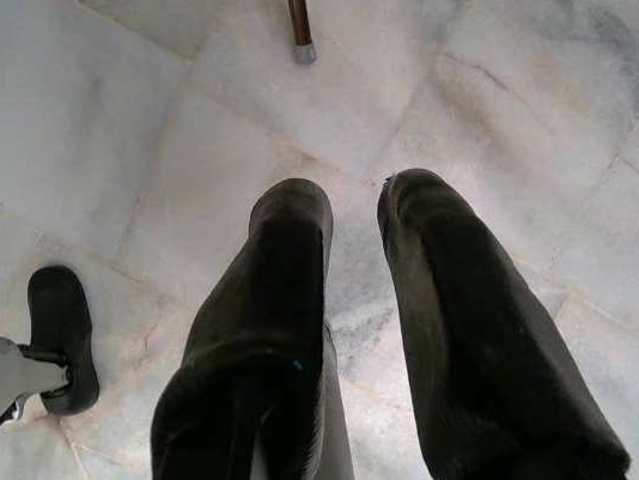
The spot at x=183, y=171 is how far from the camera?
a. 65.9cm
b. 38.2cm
a. 65.9cm

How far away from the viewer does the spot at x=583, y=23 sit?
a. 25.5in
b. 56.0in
a. 25.5in

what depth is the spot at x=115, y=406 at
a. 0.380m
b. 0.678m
b. 0.678m

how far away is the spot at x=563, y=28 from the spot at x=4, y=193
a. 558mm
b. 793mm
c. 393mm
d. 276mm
b. 793mm

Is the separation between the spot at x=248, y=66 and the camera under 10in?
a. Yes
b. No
b. No

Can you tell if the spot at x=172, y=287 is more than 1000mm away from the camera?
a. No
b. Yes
a. No

